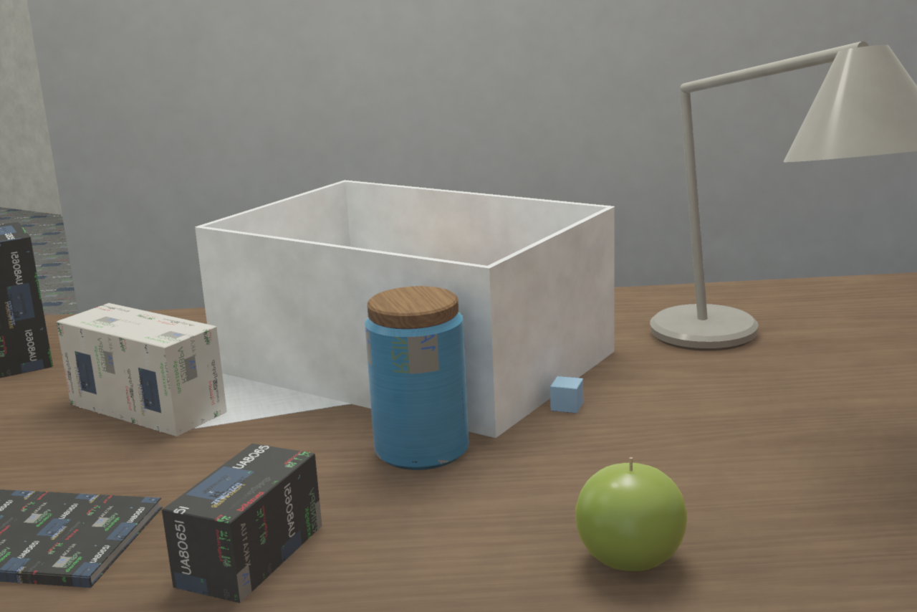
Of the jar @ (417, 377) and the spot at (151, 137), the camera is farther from the spot at (151, 137).
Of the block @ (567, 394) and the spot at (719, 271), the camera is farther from the spot at (719, 271).
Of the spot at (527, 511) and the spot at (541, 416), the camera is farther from the spot at (541, 416).
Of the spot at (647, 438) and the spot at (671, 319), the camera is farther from the spot at (671, 319).
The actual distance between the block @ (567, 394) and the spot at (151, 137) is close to 0.871 metres.
